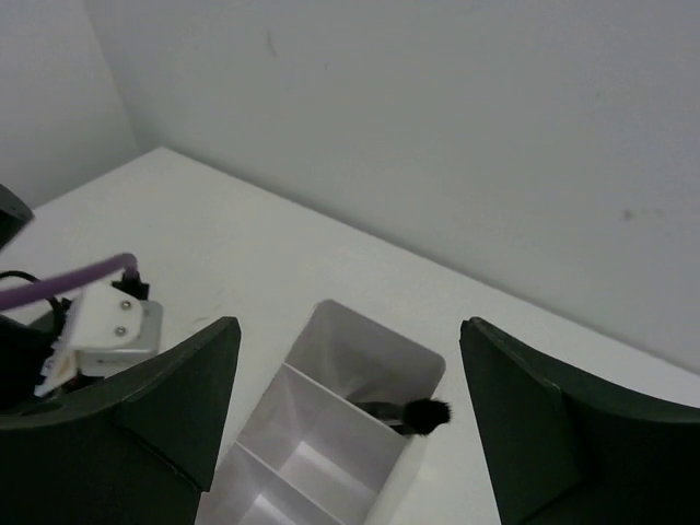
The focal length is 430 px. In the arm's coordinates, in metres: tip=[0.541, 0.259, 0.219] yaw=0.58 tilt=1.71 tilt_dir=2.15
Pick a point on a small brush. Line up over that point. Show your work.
Small brush: at (422, 413)
Where the gripper would land: below the picture
Gap right in the picture ≈ 0.033 m
Gap up in the picture ≈ 0.013 m
Picture right, in the arm's axes = (cos(yaw), sin(yaw)) = (cos(0.58), sin(0.58)) = (0.836, 0.548)
Picture up, in the arm's axes = (-sin(yaw), cos(yaw)) = (-0.548, 0.836)
Move = gap right · picture right + gap up · picture up = 0.033 · (0.836, 0.548) + 0.013 · (-0.548, 0.836) = (0.020, 0.029) m
Goal = tip + move = (0.541, 0.259) + (0.020, 0.029) = (0.561, 0.288) m
Length of the move = √(0.020² + 0.029²) = 0.035 m
Lined up before the move (within 0.02 m)? 0.035 ≥ 0.02, so no
